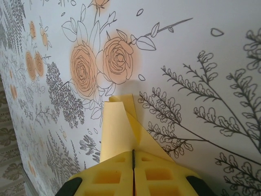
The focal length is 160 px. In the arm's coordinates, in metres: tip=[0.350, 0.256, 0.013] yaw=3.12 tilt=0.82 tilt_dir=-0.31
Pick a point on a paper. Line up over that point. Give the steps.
Paper: at (116, 127)
Going straight down, the gripper lands at: (136, 156)
Error right in the picture ≈ -0.007 m
Error up in the picture ≈ 0.020 m
Picture right, in the arm's axes = (cos(yaw), sin(yaw)) = (cos(3.12), sin(3.12)) = (-1.000, 0.022)
Picture up, in the arm's axes = (-sin(yaw), cos(yaw)) = (-0.022, -1.000)
Move = error right × picture right + error up × picture up = -0.007 × (-1.000, 0.022) + 0.020 × (-0.022, -1.000) = (0.007, -0.020) m
New position = tip + move = (0.350, 0.256) + (0.007, -0.020) = (0.357, 0.236) m
Length of the move = √(0.007² + (-0.020)²) = 0.021 m
Lined up to begin with (within 0.02 m)? 0.021 ≥ 0.02, so no
